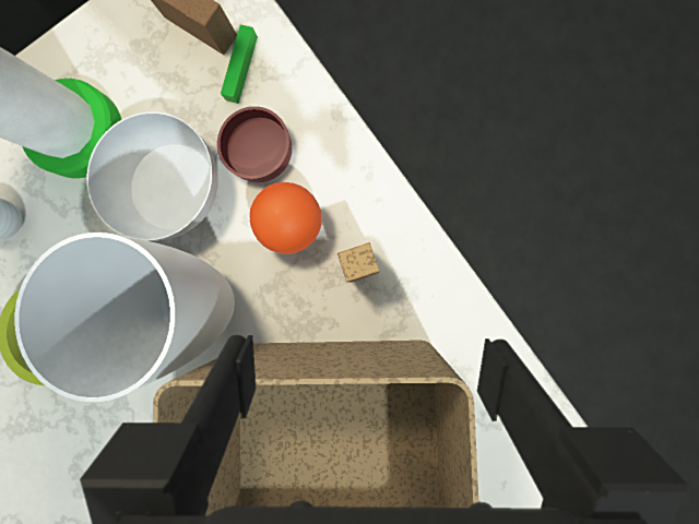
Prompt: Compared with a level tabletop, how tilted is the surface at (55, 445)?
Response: about 0 degrees

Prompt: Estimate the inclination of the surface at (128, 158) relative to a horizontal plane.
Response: about 61 degrees

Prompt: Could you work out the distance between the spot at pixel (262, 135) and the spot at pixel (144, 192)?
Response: about 12 centimeters

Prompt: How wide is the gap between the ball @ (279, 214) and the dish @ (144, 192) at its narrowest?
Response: about 4 centimeters

